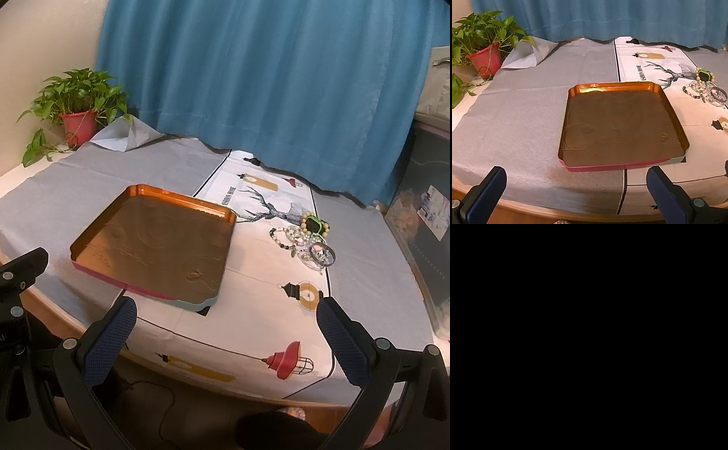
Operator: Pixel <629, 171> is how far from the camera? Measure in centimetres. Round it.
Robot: ~28 cm
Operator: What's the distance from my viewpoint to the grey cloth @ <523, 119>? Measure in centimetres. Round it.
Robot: ~40 cm
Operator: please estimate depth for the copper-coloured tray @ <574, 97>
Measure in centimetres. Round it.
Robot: ~45 cm
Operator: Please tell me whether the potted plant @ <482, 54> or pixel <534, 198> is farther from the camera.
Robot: the potted plant @ <482, 54>
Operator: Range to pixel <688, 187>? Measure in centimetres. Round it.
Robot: ~24 cm
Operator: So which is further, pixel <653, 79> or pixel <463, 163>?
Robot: pixel <653, 79>
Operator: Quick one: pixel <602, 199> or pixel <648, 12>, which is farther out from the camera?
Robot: pixel <648, 12>
